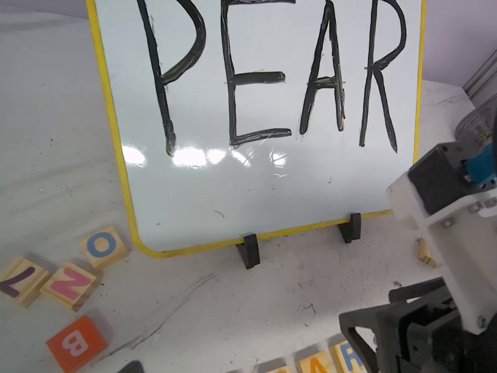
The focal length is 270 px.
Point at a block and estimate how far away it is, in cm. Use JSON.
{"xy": [78, 343], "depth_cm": 21.7}
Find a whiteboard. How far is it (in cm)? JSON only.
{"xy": [213, 190], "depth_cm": 27.0}
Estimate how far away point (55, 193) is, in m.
0.278
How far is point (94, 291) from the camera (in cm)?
25.0
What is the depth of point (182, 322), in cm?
26.1
